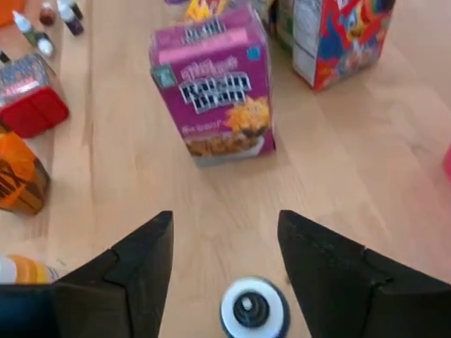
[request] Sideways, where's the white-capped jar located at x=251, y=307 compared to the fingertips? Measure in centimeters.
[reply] 2.8 cm to the right.
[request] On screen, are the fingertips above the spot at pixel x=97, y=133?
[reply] No.
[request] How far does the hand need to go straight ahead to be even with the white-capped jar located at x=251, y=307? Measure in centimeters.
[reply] ~7.0 cm.
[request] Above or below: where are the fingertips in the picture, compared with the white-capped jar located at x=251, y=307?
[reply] Above.
